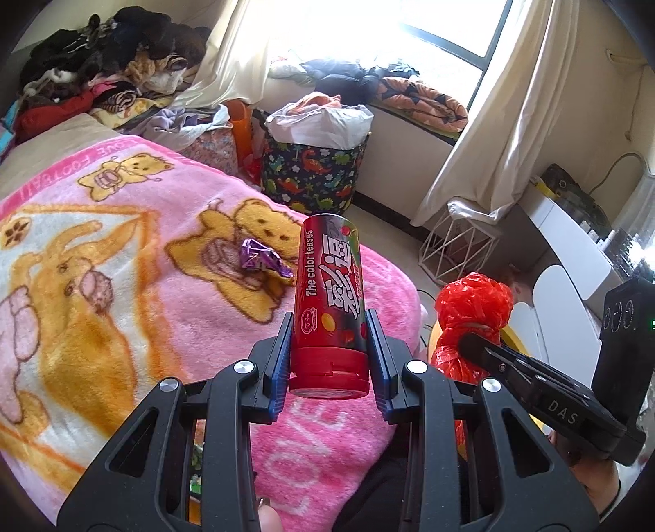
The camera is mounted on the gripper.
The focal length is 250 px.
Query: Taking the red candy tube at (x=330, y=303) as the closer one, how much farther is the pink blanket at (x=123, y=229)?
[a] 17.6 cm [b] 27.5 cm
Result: a
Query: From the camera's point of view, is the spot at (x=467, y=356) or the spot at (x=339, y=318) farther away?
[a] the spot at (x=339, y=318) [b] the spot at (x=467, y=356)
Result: b
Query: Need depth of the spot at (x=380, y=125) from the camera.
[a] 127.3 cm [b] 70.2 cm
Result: a
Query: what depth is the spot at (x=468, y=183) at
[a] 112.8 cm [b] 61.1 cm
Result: a
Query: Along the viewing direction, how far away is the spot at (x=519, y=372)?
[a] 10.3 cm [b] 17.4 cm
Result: a
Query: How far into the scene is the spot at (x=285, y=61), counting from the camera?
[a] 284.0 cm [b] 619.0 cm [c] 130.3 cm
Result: c
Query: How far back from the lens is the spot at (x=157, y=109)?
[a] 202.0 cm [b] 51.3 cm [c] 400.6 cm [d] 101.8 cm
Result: d
